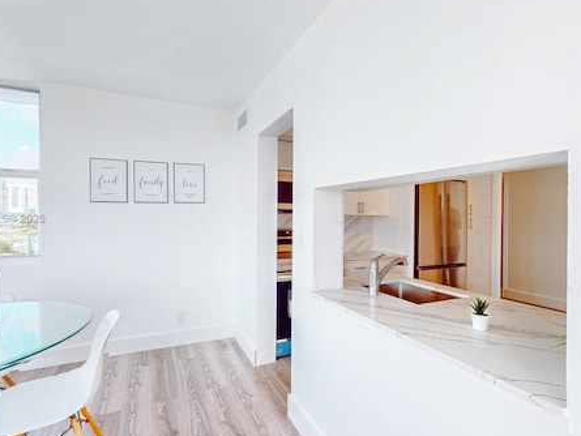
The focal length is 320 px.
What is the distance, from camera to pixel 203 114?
11.1 ft

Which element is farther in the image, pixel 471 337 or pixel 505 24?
pixel 471 337

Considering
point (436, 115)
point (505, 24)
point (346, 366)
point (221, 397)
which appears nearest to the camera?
point (505, 24)

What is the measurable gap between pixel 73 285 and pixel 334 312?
2.55m

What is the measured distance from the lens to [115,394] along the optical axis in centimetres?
238

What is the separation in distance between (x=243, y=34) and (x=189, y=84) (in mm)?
969

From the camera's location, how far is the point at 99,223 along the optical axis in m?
3.02

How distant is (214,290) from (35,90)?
8.24 ft

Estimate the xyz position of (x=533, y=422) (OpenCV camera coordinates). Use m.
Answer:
(0.59, 0.50, 0.76)

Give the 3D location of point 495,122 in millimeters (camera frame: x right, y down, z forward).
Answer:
(558, -261, 860)

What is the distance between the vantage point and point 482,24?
0.90 meters

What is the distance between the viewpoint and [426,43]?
1094 mm

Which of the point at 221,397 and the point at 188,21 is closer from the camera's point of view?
the point at 188,21

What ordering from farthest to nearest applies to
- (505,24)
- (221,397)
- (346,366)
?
(221,397), (346,366), (505,24)

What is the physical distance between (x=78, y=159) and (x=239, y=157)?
4.84 feet

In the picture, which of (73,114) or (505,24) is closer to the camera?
(505,24)

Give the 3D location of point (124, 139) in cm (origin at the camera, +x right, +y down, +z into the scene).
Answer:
(-160, -76, 309)

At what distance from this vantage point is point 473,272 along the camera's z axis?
12.5 ft

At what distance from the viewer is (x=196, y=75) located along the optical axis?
261 centimetres

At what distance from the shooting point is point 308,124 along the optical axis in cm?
193

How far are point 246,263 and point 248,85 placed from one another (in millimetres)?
1655

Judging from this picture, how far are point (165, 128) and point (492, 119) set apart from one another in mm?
3055

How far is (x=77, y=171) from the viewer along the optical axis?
9.64 ft
